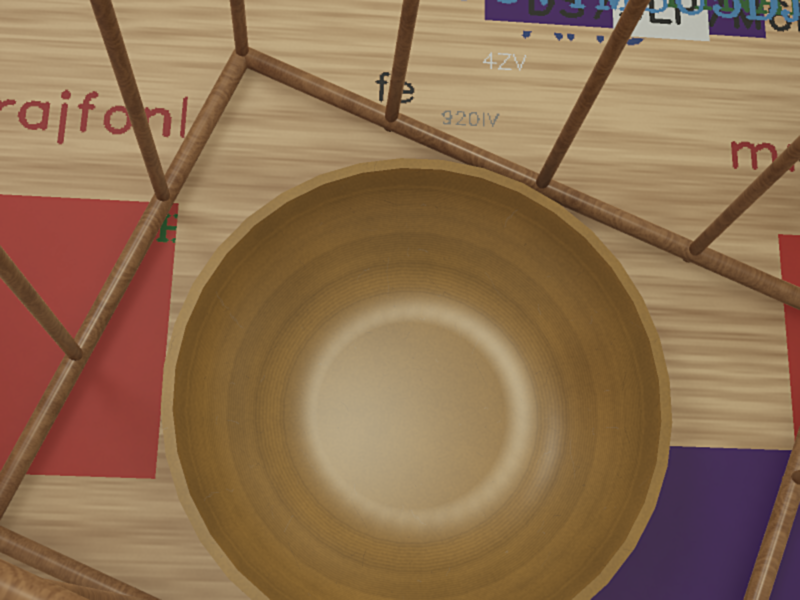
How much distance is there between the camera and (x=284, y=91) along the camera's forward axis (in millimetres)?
349

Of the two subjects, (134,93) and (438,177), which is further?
(438,177)

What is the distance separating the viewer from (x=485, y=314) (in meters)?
0.329

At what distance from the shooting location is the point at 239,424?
1.008ft

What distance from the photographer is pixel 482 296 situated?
32.9 centimetres

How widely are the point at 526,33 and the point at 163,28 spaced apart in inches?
4.60

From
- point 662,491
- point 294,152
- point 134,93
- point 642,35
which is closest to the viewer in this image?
point 134,93

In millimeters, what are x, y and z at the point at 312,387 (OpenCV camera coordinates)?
(-25, 25, 319)

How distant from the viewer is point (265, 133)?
1.130 ft

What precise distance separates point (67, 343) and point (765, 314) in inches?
8.13

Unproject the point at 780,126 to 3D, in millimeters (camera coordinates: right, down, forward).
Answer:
(124, -56, 360)

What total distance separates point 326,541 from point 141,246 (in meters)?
0.101

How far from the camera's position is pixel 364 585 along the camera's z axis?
297mm

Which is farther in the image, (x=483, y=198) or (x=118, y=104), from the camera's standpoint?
(x=118, y=104)

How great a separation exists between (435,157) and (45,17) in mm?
131

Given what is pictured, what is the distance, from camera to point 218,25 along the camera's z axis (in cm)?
35.4

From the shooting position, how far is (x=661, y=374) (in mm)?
301
